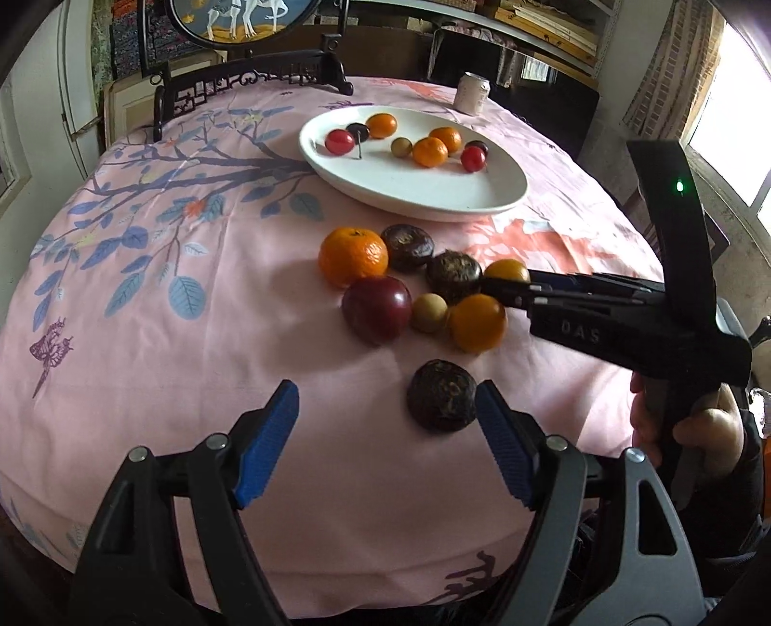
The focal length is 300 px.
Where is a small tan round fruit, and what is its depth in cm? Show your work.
Position in the image: (429, 309)
Edges: (426, 333), (432, 293)
Apparent span = sqrt((432 - 426)**2 + (333 - 293)**2) = 40 px
True span ~ 2.4 cm
Distance = focal length * true span / apparent span = 300 * 2.4 / 40 = 18.0 cm
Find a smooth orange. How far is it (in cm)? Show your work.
Position in the image: (352, 255)
Edges: (319, 266), (384, 243)
Apparent span = sqrt((384 - 319)**2 + (266 - 243)**2) = 69 px
True span ~ 4.4 cm
Distance = focal length * true span / apparent span = 300 * 4.4 / 69 = 19.1 cm
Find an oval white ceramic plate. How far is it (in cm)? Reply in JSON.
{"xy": [389, 183], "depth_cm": 27.3}
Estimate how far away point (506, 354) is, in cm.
18.8
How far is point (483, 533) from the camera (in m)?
0.112
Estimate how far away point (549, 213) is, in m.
0.312
